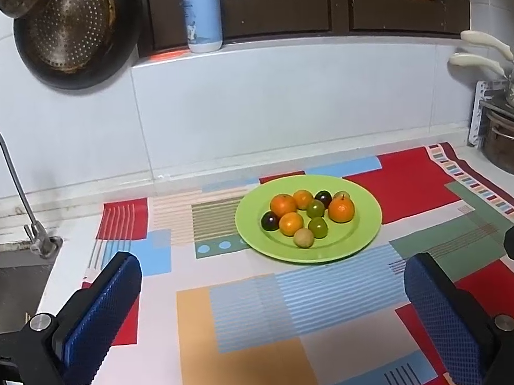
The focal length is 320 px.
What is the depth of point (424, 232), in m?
0.433
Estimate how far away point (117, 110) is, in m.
0.483
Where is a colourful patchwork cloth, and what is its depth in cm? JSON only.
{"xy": [245, 369], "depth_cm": 26.8}
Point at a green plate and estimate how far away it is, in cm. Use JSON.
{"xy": [350, 237], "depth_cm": 43.0}
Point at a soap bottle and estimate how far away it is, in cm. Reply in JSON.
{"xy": [202, 6], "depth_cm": 45.4}
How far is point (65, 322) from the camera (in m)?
0.058
